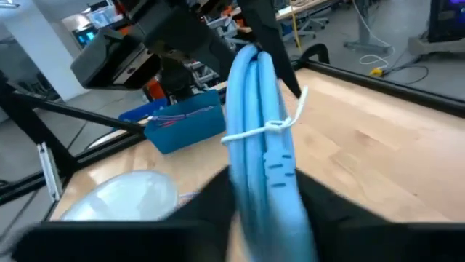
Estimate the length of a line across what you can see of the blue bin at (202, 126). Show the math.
True span ≈ 17.6 cm
Edges: (147, 138), (221, 109)
Apparent span = √((221 − 147)² + (138 − 109)²) = 79 px
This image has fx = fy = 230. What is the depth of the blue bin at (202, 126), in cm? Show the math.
Depth = focal length × true span ÷ apparent span = 230 × 17.6 ÷ 79 = 51.2 cm
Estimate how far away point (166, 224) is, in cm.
3.5
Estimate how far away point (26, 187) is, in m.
0.622
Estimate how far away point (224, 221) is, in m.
0.065
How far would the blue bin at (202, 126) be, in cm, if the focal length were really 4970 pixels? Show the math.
Depth = focal length × true span ÷ apparent span = 4970 × 17.6 ÷ 79 = 1107.2 cm
